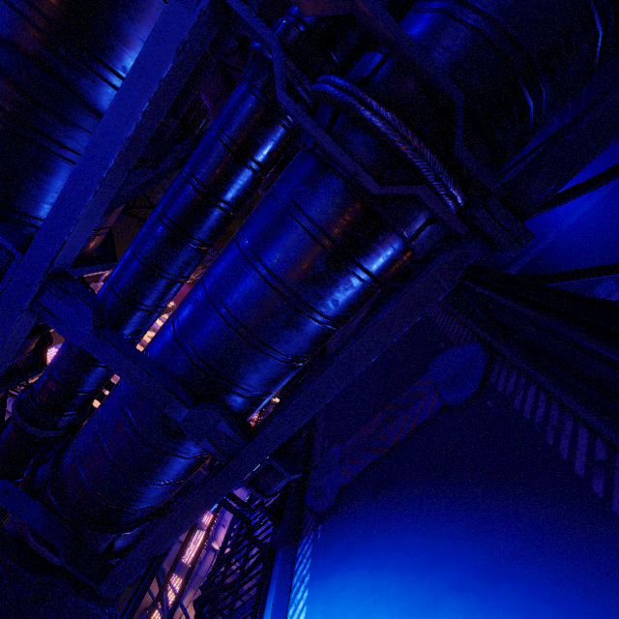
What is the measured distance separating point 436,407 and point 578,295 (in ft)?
8.86

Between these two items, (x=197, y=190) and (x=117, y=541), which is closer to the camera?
(x=197, y=190)

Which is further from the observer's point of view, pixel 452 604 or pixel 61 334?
pixel 61 334

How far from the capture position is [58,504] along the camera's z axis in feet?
10.6

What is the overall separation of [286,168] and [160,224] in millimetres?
1451

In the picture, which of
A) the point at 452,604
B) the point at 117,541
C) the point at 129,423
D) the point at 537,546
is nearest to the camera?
the point at 537,546

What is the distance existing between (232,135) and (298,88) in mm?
702

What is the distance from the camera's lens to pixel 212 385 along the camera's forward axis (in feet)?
8.81

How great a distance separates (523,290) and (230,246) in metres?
2.13

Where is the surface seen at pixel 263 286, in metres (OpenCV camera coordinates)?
(-0.36, -0.18, 2.40)

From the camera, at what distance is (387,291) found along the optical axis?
11.9 feet

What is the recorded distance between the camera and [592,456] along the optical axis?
1.99 metres

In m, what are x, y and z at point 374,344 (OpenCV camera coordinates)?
(0.45, 0.24, 2.14)

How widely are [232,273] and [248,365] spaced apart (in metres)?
0.78

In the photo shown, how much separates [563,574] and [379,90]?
9.92ft

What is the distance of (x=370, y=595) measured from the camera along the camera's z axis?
8.29ft

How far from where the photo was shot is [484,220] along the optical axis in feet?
5.88

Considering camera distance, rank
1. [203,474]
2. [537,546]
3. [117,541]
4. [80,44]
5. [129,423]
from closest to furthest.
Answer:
1. [537,546]
2. [80,44]
3. [129,423]
4. [117,541]
5. [203,474]

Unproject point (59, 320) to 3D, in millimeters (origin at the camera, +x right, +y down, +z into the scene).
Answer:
(-1930, 86, 2389)

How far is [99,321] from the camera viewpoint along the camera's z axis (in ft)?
7.81

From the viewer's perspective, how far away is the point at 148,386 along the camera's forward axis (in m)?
2.40

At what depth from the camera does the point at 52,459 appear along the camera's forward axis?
3.48 metres
